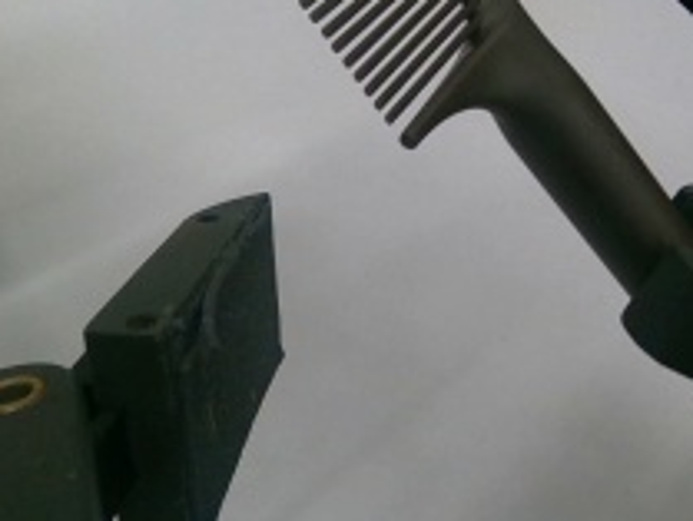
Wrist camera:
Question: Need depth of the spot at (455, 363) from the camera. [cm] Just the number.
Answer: 25.2

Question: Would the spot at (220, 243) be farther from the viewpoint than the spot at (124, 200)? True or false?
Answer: false

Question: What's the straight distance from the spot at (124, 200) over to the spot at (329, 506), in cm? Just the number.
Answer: 11.8

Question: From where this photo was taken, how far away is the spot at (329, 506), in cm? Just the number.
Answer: 21.7

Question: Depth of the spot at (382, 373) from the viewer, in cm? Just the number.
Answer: 24.2

